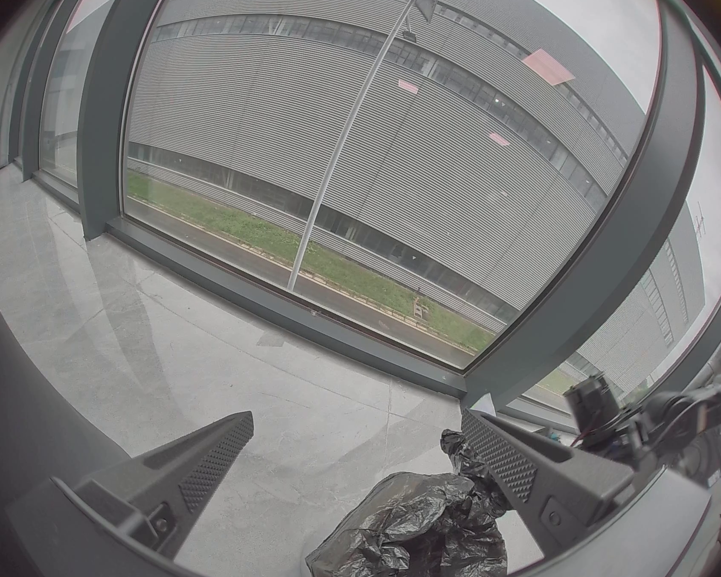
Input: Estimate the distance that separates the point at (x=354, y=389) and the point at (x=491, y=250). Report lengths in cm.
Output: 48.5 cm
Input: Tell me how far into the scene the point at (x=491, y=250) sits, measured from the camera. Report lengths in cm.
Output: 50.1 cm
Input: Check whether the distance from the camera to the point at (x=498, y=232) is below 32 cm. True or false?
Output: False
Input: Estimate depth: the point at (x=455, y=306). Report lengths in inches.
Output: 23.1 in
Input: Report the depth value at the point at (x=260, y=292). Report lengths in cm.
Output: 58.3 cm
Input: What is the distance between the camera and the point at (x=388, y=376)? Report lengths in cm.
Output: 60.0 cm
